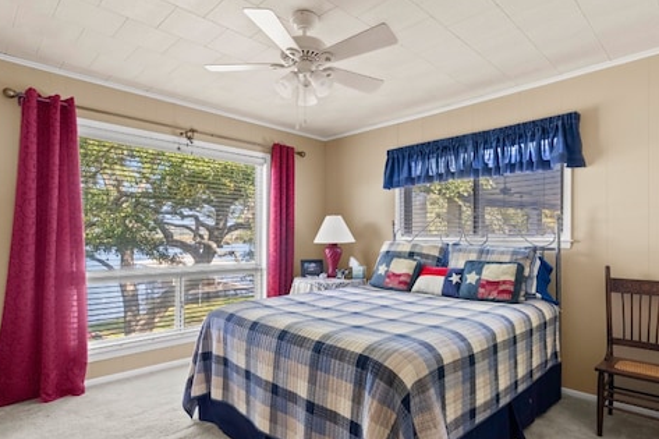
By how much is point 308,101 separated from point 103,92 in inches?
76.0

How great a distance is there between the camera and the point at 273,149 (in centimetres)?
470

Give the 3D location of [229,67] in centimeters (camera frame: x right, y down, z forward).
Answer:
(-59, -90, 249)

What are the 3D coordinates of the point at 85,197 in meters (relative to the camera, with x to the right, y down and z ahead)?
(-2.08, -0.18, 3.51)

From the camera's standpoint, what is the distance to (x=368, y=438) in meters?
1.57

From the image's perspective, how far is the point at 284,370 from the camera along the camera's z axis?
2038mm

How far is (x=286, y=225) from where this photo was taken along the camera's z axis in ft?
15.4

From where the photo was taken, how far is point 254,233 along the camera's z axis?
4674mm

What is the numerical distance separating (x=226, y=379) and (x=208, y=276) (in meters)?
1.94

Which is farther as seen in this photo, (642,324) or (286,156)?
(286,156)

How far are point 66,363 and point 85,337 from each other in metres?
0.22

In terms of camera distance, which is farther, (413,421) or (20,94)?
(20,94)

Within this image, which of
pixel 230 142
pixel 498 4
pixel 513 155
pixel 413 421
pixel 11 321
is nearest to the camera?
pixel 413 421

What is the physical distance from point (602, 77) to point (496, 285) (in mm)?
1778

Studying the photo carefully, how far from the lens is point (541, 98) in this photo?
3.45m

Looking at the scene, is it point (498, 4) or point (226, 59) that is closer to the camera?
point (498, 4)

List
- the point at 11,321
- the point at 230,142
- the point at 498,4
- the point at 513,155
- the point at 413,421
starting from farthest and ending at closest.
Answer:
the point at 230,142
the point at 513,155
the point at 11,321
the point at 498,4
the point at 413,421

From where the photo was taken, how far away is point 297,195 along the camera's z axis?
4.99 meters

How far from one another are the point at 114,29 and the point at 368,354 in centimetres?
257

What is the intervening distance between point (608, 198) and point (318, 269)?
2.90m

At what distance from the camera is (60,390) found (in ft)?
10.2

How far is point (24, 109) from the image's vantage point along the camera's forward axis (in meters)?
3.11

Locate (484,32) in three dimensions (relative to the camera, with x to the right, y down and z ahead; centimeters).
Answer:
(101, -120, 270)
